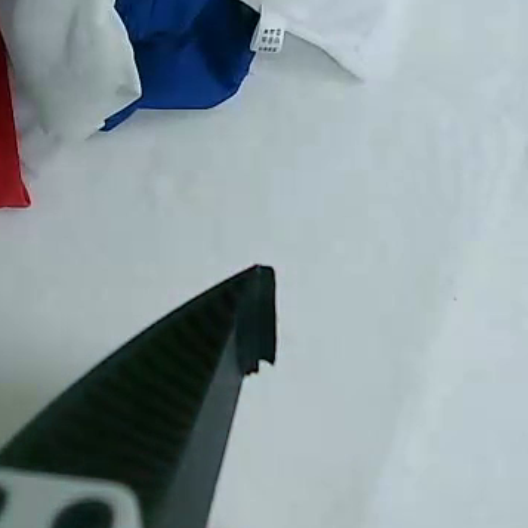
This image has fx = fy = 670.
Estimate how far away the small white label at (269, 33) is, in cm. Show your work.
Real size ≈ 1.6 cm
Edges: (264, 51), (276, 15)
Size in pixels = sqrt((276 - 264)^2 + (51 - 15)^2) = 38 px
Depth = focal length * real size / size in pixels = 670 * 1.6 / 38 = 28.2 cm
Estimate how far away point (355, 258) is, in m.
0.279
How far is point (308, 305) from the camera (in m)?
0.277
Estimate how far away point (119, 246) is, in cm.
26.8
